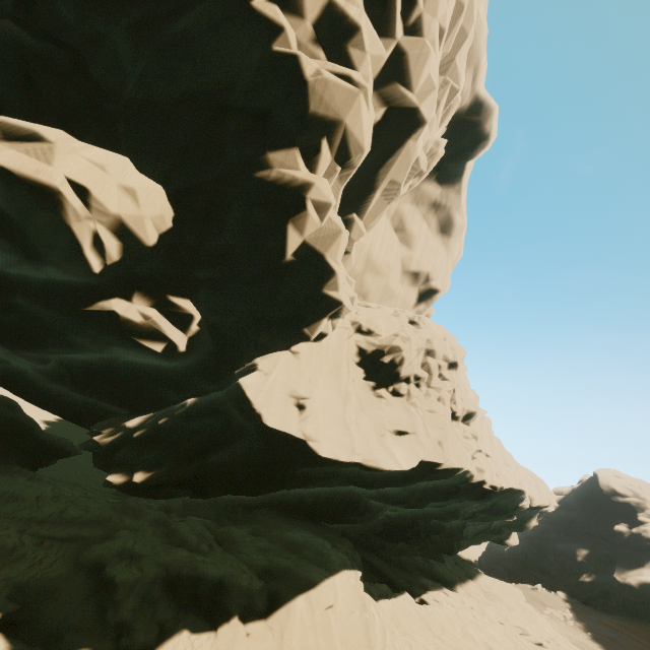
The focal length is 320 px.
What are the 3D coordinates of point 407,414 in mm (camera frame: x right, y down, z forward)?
(3347, 3634, 13141)

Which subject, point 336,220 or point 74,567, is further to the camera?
point 336,220

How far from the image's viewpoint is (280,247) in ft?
40.9

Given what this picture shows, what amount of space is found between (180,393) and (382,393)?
9.01m

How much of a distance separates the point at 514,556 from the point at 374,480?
6347cm

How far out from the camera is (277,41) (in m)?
10.9

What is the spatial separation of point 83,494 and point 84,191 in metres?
12.2

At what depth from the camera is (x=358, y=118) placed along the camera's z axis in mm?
12633

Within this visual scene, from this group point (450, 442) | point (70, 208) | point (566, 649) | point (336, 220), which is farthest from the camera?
point (566, 649)

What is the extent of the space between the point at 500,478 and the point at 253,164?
18148 mm

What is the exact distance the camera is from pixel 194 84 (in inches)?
451

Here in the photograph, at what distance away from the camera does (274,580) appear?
1154 centimetres

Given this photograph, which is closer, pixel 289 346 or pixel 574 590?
pixel 289 346

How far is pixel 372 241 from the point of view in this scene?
21.8 m

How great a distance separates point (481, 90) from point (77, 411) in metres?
31.7

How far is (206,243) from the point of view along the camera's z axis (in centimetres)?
1213

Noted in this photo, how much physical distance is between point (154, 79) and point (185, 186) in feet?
12.5

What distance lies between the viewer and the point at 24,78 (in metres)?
9.22

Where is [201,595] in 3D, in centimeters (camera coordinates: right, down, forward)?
(-379, 831, 998)

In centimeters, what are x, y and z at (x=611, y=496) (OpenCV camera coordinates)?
(4778, 2850, 5412)

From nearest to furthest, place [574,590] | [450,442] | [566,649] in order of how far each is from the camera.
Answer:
[450,442] → [566,649] → [574,590]

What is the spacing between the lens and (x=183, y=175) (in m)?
11.4
